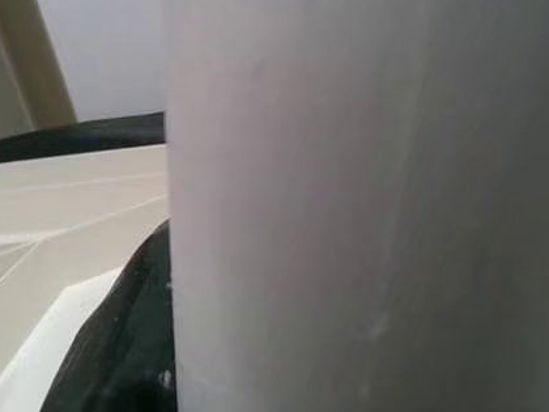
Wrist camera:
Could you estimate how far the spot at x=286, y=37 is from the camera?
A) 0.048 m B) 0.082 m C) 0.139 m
A)

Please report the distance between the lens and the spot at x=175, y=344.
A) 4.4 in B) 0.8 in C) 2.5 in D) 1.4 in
C)

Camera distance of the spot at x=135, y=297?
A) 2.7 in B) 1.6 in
A)

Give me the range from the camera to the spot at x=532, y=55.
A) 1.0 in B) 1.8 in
B)

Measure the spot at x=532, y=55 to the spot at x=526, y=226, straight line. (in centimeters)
1.8 cm

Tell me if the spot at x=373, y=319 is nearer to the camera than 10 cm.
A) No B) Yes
B)

